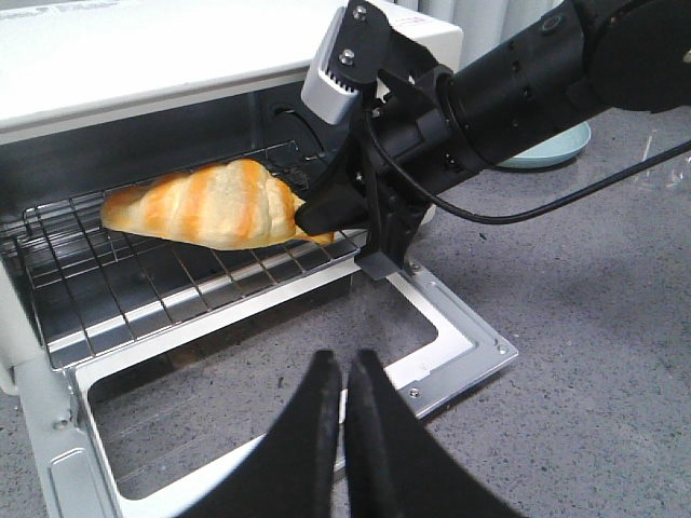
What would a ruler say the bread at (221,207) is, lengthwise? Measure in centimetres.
approximately 13.2 centimetres

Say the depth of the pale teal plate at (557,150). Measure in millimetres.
approximately 630 millimetres

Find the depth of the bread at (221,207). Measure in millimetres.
approximately 333 millimetres

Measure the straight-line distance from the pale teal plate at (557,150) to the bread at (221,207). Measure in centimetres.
approximately 44.9 centimetres

